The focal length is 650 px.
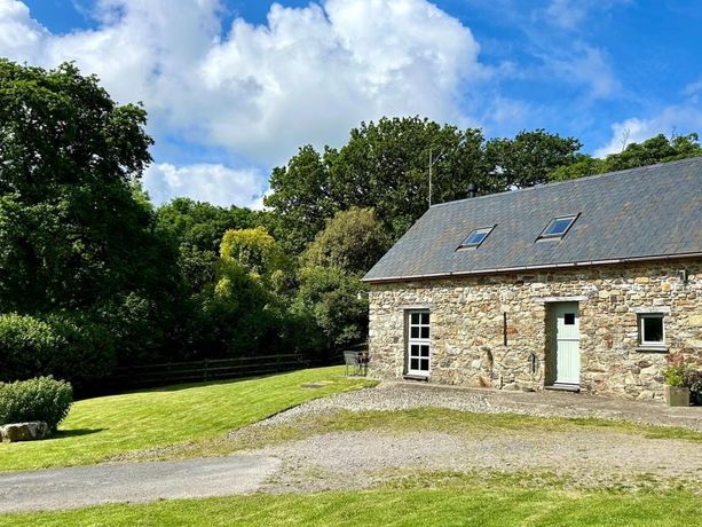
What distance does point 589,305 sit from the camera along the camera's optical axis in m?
14.9

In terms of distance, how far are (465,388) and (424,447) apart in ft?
22.2

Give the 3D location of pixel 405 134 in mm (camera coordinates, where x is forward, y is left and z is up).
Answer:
(43918, -3751, 8760)

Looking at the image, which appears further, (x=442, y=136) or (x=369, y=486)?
(x=442, y=136)

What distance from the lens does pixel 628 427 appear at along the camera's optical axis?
36.2ft

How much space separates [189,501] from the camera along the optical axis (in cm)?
755

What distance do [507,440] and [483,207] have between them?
1135cm

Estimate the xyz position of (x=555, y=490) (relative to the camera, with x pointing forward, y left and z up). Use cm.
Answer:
(679, -217, -240)

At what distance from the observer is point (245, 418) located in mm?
14440

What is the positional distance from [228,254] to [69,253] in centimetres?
1810

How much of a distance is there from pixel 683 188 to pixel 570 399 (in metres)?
5.88

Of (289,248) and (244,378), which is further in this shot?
(289,248)

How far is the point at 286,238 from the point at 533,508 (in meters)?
41.2

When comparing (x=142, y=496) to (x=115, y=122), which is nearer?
(x=142, y=496)

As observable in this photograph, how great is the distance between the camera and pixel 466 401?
14.4m

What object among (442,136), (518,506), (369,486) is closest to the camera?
(518,506)

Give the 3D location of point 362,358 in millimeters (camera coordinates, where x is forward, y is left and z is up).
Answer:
(20794, -375, -3037)

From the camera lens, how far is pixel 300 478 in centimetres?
857

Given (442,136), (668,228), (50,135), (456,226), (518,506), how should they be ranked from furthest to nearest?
1. (442,136)
2. (50,135)
3. (456,226)
4. (668,228)
5. (518,506)

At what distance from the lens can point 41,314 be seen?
2393 centimetres

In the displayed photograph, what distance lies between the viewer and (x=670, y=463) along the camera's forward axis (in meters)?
8.03

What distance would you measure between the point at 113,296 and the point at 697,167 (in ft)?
69.7

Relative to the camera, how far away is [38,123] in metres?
25.0
